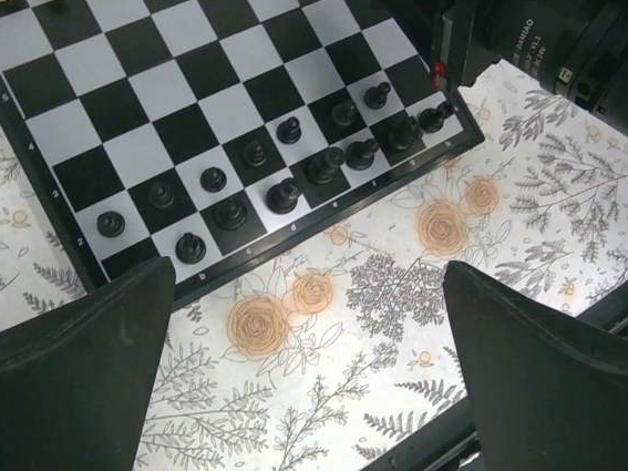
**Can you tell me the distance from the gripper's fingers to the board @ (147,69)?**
Looks like 21.2 cm.

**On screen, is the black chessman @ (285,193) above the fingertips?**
Yes.

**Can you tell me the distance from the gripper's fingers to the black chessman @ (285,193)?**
Looks like 14.2 cm.

